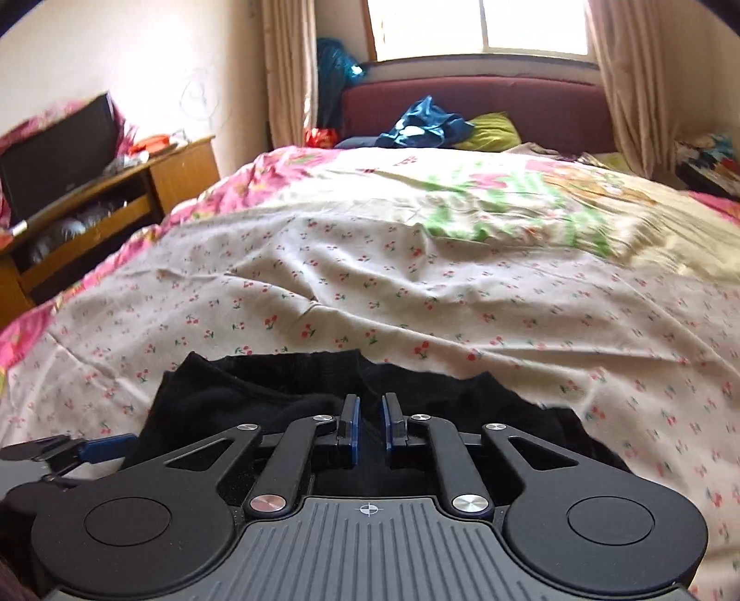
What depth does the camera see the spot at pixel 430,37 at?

Approximately 62.5 inches.

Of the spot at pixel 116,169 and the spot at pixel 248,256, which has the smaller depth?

The spot at pixel 248,256.

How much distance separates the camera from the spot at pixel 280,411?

Approximately 7.9 inches.

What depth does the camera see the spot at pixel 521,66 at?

Approximately 55.5 inches.

